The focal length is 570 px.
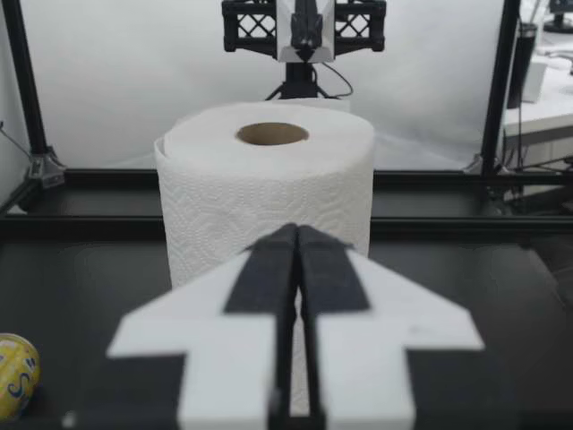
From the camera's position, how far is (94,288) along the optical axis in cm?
57.6

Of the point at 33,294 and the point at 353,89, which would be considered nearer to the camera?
the point at 33,294

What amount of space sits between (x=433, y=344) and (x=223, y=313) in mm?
26

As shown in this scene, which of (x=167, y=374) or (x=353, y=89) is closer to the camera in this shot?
(x=167, y=374)

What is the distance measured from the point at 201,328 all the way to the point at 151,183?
30.22 inches

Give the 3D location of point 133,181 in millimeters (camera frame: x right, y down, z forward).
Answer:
(-240, -43, 807)

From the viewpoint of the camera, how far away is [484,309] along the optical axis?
1.839 ft

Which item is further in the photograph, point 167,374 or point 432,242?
point 432,242

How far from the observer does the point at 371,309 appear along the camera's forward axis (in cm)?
7.3

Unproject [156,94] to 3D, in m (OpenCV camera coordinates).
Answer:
(-0.211, -0.168, 0.817)

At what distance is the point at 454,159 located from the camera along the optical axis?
89.5cm

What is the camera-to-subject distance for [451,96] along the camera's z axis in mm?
851

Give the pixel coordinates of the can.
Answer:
(15, 375)

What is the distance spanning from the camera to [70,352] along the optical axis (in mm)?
492

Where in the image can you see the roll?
[269, 179]

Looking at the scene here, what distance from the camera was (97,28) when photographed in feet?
2.528

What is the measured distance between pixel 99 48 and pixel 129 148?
0.478 feet

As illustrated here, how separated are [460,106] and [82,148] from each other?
563 millimetres

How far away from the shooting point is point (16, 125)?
76.5 cm
